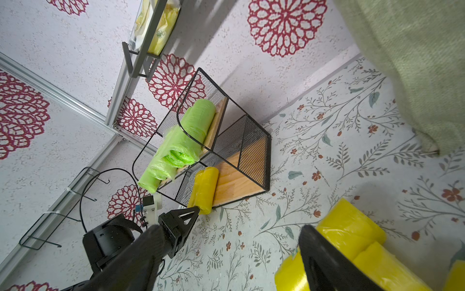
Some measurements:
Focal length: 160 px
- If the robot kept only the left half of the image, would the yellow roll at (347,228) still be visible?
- no
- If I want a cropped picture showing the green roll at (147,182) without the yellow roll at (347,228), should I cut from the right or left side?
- right
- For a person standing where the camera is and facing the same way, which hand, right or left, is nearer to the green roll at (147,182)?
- left
